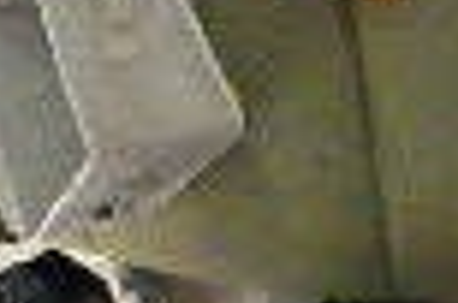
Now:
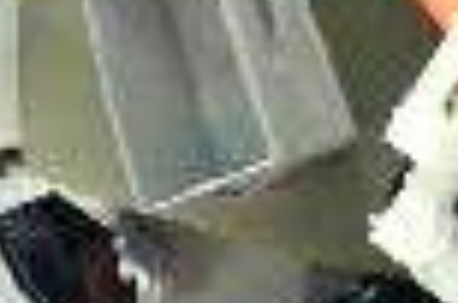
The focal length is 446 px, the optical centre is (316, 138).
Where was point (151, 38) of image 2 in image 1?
[43, 60]
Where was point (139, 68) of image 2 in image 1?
[27, 93]
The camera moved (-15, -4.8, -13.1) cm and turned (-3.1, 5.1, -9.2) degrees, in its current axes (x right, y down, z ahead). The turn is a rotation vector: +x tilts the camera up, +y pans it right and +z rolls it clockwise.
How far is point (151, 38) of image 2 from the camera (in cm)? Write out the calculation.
Match in image 1: (43, 60)
Lens distortion: too large to triangulate
Depth by eye: about 63.9 cm
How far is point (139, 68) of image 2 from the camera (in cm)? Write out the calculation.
Match in image 1: (27, 93)
Lens distortion: too large to triangulate
Depth by eye: about 60.5 cm
